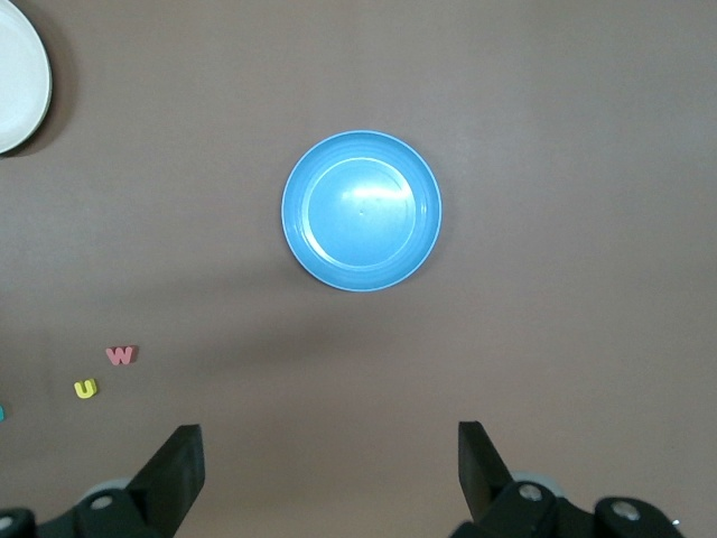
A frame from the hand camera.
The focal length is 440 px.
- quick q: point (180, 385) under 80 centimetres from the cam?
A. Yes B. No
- A
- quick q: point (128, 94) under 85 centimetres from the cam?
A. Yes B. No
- A
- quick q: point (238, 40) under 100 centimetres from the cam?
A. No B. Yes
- B
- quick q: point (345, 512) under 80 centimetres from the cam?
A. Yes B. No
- A
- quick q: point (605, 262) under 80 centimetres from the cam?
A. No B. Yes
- B
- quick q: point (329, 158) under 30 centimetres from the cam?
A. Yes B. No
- B
